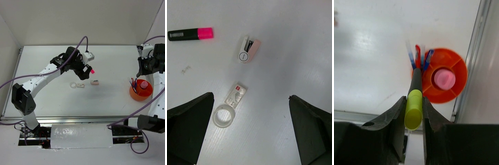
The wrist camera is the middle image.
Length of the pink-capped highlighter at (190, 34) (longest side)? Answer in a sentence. My estimate is 11 centimeters.
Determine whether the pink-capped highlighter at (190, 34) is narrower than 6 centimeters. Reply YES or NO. YES
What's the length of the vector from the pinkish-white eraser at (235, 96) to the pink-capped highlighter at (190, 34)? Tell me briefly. Just about 18 centimeters.
